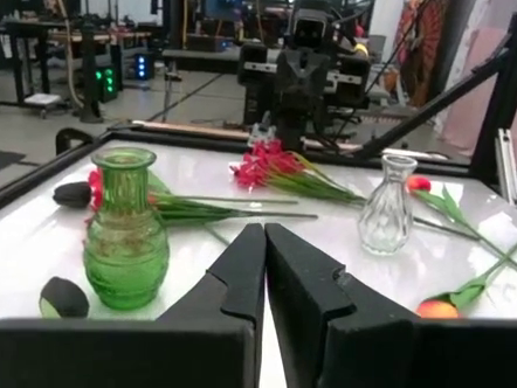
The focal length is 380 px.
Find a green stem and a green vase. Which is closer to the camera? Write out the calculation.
Green stem: at (514, 264), depth: about 44.0 cm
Green vase: at (126, 248), depth: about 29.9 cm
Comparison: 29.9 < 44.0
Answer: green vase
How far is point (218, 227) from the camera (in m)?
0.481
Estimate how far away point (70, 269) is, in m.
0.381
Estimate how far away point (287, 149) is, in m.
0.743
